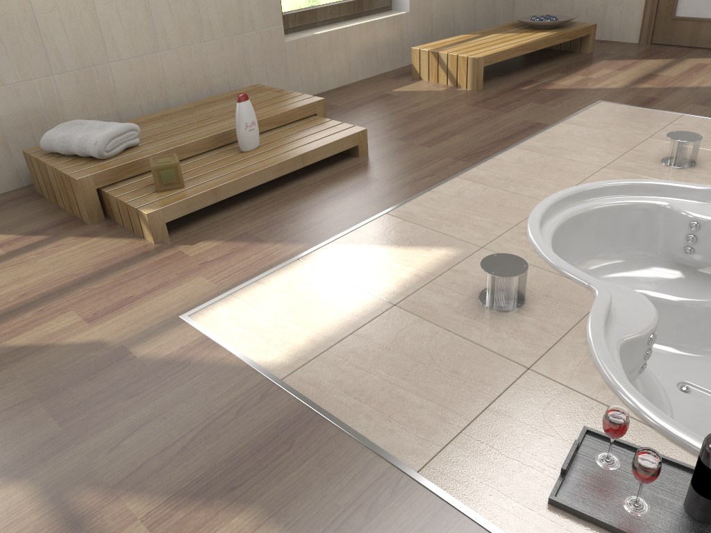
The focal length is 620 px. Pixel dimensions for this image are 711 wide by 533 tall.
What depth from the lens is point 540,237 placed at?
7.66 ft

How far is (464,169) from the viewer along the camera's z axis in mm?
3013

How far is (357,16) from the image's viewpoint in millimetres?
4679

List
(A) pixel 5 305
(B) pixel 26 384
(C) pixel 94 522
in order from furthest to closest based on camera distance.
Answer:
(A) pixel 5 305
(B) pixel 26 384
(C) pixel 94 522

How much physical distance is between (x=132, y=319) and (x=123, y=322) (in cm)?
3

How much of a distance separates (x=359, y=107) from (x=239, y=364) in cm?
262

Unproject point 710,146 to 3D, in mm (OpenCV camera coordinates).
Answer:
(1775, -602, 3078)

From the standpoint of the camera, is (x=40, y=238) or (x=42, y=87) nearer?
(x=40, y=238)

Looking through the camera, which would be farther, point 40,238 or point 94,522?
point 40,238

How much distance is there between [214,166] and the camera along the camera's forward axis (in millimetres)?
2876

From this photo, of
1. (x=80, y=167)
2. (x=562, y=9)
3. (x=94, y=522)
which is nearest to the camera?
(x=94, y=522)

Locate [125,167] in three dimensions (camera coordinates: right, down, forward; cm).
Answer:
(-103, -44, 276)

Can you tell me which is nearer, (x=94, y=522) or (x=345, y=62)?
(x=94, y=522)

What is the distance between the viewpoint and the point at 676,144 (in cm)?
285

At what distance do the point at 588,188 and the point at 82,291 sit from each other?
2112 millimetres

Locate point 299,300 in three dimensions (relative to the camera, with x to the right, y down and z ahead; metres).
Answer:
(-0.19, 0.12, 2.10)

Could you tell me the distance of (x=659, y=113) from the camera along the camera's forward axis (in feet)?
11.7

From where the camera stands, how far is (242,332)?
196 cm

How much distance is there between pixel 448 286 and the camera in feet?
6.96

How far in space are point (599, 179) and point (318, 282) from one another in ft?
4.80

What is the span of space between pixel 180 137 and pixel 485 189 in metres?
1.49

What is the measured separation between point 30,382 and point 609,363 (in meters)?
1.66

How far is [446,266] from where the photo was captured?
224 centimetres
